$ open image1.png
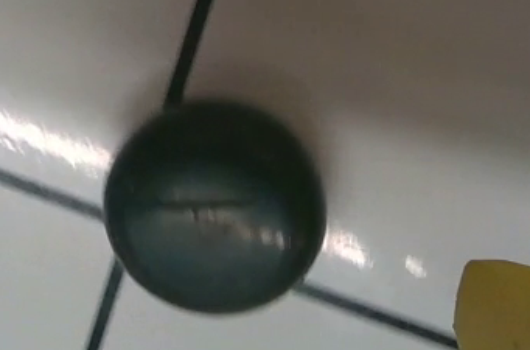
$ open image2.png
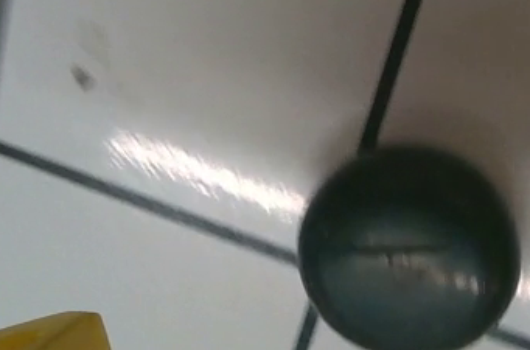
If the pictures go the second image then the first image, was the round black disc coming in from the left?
no
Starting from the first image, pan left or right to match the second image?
left
